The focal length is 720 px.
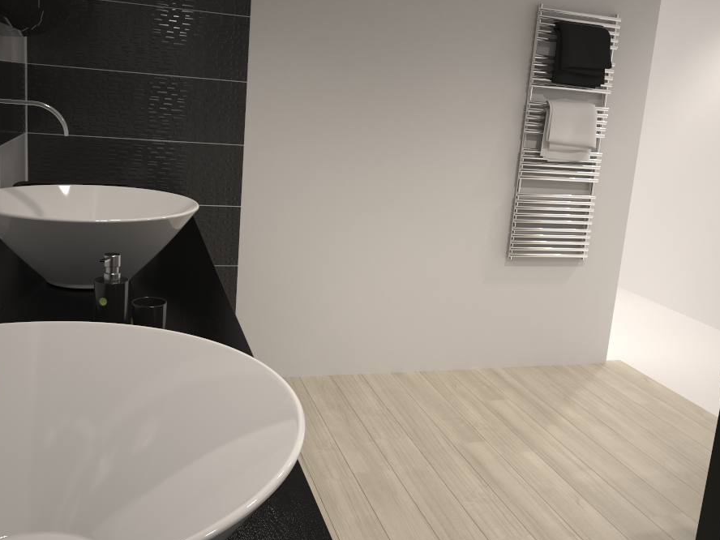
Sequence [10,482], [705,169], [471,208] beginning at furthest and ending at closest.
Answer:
[705,169] → [471,208] → [10,482]

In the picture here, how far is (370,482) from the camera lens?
8.79ft

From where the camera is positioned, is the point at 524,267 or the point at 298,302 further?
the point at 524,267

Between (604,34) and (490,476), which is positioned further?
(604,34)

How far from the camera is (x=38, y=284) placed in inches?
73.1

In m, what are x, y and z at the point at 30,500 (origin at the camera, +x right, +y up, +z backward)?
(-0.38, -0.27, -0.86)

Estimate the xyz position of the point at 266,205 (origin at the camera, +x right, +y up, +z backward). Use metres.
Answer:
(-0.43, 0.30, -3.33)

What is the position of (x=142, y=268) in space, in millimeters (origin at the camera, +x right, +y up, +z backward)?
(-629, 4, -2087)

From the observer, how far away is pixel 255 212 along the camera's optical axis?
3.32 meters

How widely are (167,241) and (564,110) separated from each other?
2399 mm

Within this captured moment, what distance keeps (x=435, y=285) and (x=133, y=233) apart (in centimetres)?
219

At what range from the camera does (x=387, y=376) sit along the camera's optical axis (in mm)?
3688

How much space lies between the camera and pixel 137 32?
2978 millimetres

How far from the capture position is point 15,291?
1.78 meters

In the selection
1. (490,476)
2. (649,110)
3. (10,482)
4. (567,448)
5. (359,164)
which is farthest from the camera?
(649,110)

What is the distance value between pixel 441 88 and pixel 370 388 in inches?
58.8

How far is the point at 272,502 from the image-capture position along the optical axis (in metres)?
0.98

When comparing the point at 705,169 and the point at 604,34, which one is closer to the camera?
the point at 604,34

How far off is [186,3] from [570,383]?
8.66 feet

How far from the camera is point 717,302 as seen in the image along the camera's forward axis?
502 centimetres

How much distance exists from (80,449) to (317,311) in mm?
2649

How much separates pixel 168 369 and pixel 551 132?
9.86ft

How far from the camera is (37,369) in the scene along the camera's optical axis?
93 centimetres
